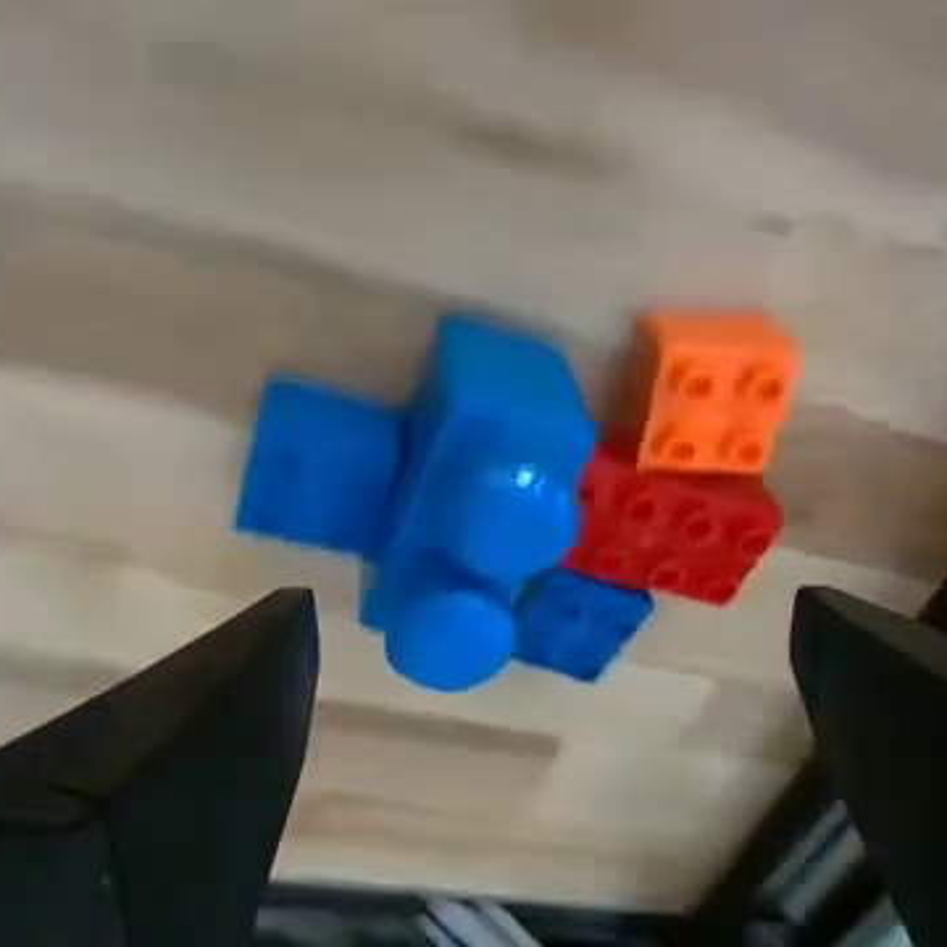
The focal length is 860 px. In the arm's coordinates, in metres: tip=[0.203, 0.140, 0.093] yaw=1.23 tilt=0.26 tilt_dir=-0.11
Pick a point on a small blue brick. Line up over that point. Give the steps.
Small blue brick: pixel (582, 616)
Spot straight below the gripper: (502, 290)
Gap right in the image: about 0.021 m
Gap up in the image: about -0.082 m
Image right, in the arm's axes = (cos(yaw), sin(yaw)) = (cos(1.23), sin(1.23)) = (0.334, 0.942)
Image up, in the arm's axes = (-sin(yaw), cos(yaw)) = (-0.942, 0.334)
Move = gap right * image right + gap up * image up = 0.021 * (0.334, 0.942) + (-0.082) * (-0.942, 0.334) = (0.084, -0.008) m
New position = tip + move = (0.203, 0.140) + (0.084, -0.008) = (0.287, 0.132) m
Length of the move = sqrt(0.084^2 + (-0.008)^2) = 0.084 m
Lined up before moving (within 0.02 m)? 0.084 >= 0.02, so no
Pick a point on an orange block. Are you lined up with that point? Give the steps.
Orange block: pixel (716, 364)
Spot straight below the gripper: (502, 290)
Gap right in the image: about 0.046 m
Gap up in the image: about -0.011 m
Image right, in the arm's axes = (cos(yaw), sin(yaw)) = (cos(1.23), sin(1.23)) = (0.334, 0.942)
Image up, in the arm's axes = (-sin(yaw), cos(yaw)) = (-0.942, 0.334)
Move = gap right * image right + gap up * image up = 0.046 * (0.334, 0.942) + (-0.011) * (-0.942, 0.334) = (0.026, 0.040) m
New position = tip + move = (0.203, 0.140) + (0.026, 0.040) = (0.229, 0.180) m
Length of the move = sqrt(0.026^2 + 0.040^2) = 0.048 m
Lined up (within 0.02 m)? 0.048 >= 0.02, so no
